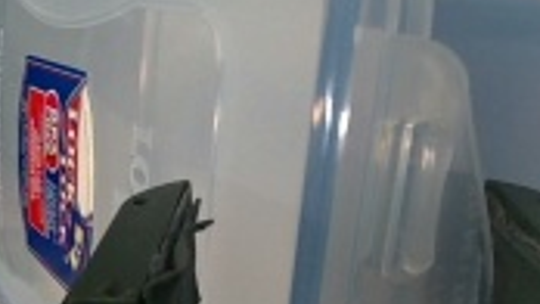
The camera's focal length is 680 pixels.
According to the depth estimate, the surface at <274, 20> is 9.4 centimeters from the camera.
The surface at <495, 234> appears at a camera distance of 8.8 centimeters.
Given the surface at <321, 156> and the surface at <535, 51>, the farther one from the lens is the surface at <535, 51>.
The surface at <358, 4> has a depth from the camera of 7.3 centimeters.
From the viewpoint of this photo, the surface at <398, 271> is 8.0 centimeters away.
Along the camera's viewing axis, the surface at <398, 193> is 7.8 centimeters out.
